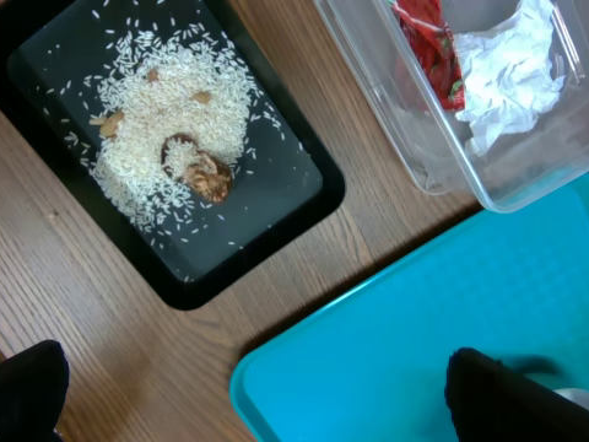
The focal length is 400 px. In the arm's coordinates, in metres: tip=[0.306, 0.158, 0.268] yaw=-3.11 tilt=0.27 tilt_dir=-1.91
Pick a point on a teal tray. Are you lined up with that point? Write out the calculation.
Teal tray: at (520, 287)
Where the gripper would land: (228, 198)
Error right in the image ≈ 0.297 m
Error up in the image ≈ -0.094 m
Image right, in the arm's axes = (cos(yaw), sin(yaw)) = (cos(-3.11), sin(-3.11)) = (-1.000, -0.032)
Image up, in the arm's axes = (-sin(yaw), cos(yaw)) = (0.032, -1.000)
Move = error right × image right + error up × image up = 0.297 × (-1.000, -0.032) + (-0.094) × (0.032, -1.000) = (-0.300, 0.084) m
New position = tip + move = (0.306, 0.158) + (-0.300, 0.084) = (0.006, 0.242) m
Length of the move = √((-0.300)² + 0.084²) = 0.312 m
Lined up (within 0.02 m)? 0.312 ≥ 0.02, so no
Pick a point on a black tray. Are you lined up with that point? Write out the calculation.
Black tray: at (34, 47)
Where the gripper would land: (228, 198)
Error right in the image ≈ -0.156 m
Error up in the image ≈ 0.125 m
Image right, in the arm's axes = (cos(yaw), sin(yaw)) = (cos(-3.11), sin(-3.11)) = (-1.000, -0.032)
Image up, in the arm's axes = (-sin(yaw), cos(yaw)) = (0.032, -1.000)
Move = error right × image right + error up × image up = -0.156 × (-1.000, -0.032) + 0.125 × (0.032, -1.000) = (0.160, -0.120) m
New position = tip + move = (0.306, 0.158) + (0.160, -0.120) = (0.466, 0.038) m
Length of the move = √(0.160² + (-0.120)²) = 0.200 m
Lined up (within 0.02 m)? 0.200 ≥ 0.02, so no
